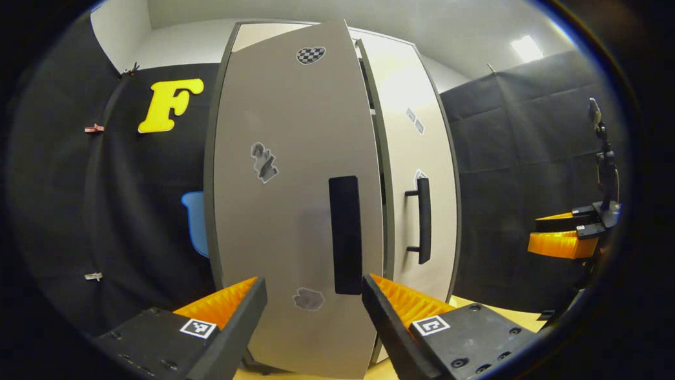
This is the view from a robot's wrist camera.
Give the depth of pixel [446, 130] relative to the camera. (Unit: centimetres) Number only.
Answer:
42.5
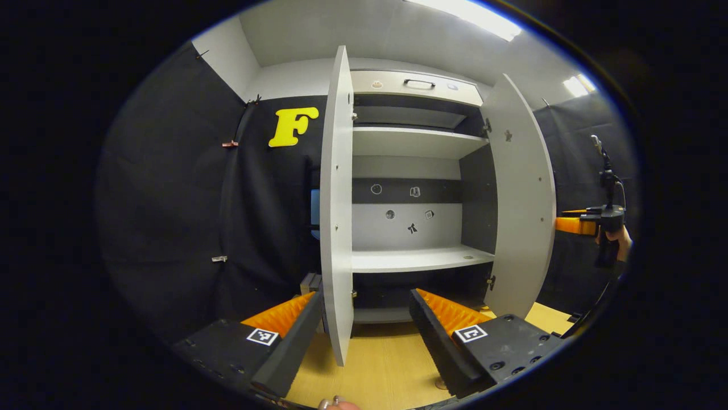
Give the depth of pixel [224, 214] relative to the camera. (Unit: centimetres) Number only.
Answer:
78.8
